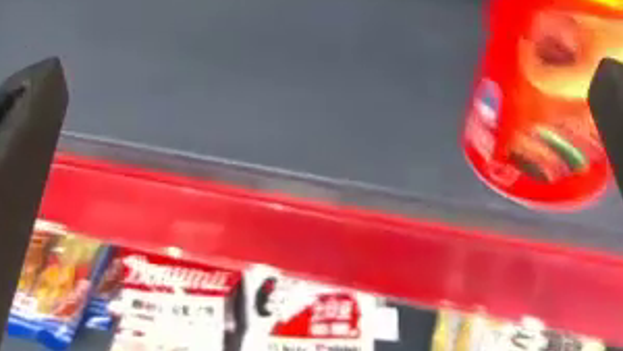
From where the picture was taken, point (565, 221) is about 28.6 centimetres away.
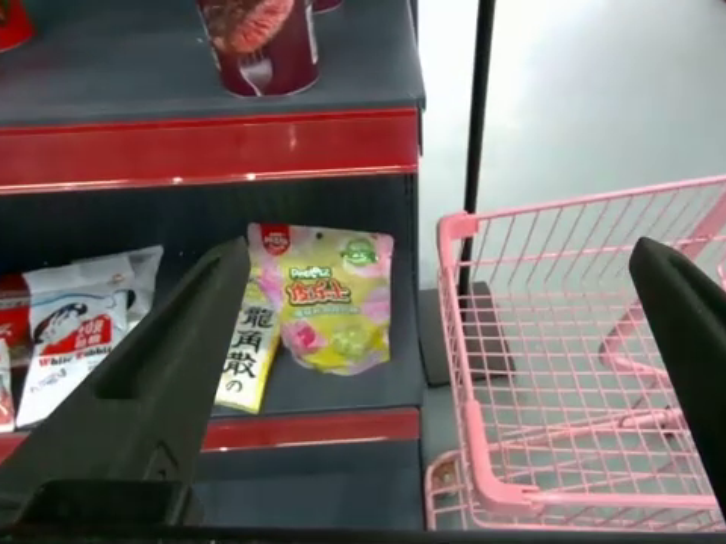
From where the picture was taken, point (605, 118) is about 204.7 centimetres away.
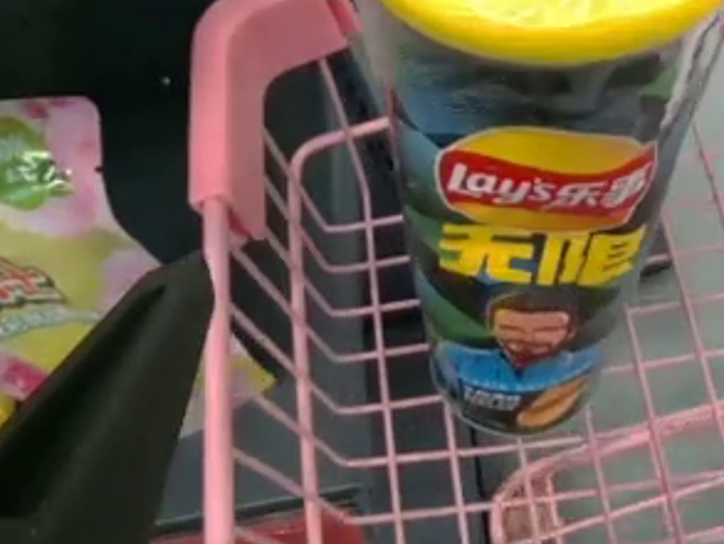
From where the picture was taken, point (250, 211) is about 25.5 centimetres away.
